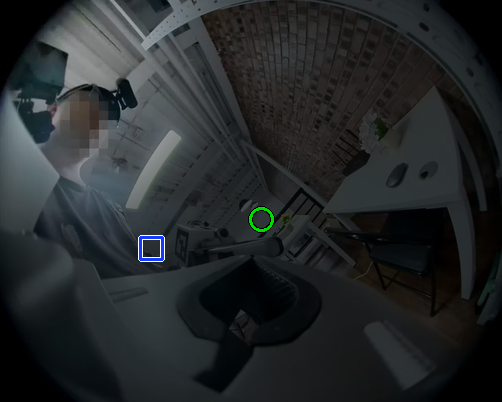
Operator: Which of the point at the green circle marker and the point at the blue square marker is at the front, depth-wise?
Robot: The point at the blue square marker
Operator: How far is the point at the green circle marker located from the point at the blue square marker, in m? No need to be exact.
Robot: 4.0 m
